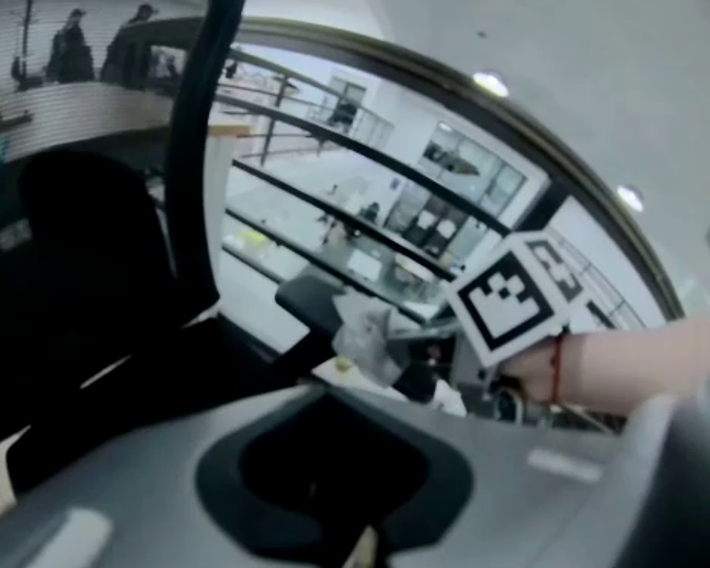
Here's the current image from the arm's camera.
dist the cloth located at (367, 333) to point (249, 185)	167.8 centimeters
measured depth of the cloth located at (367, 333)	28.7 centimeters
distant one of point (388, 75), point (162, 170)	point (388, 75)
